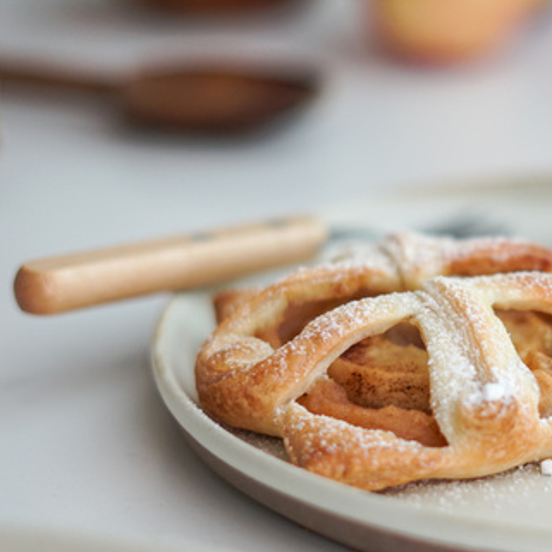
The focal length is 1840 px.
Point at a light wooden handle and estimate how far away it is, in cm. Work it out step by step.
Pixel: (162, 265)
Edges: (14, 293), (327, 234)
Apparent size = √((327 - 14)² + (293 - 234)²) = 319 px
Real size ≈ 7.1 cm
Depth = focal length · real size / apparent size = 1840 · 7.1 / 319 = 41.0 cm
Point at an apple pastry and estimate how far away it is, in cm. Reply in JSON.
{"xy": [437, 365], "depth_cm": 36.4}
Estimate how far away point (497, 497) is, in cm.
35.2
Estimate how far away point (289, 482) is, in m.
0.341
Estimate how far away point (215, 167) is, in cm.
57.1
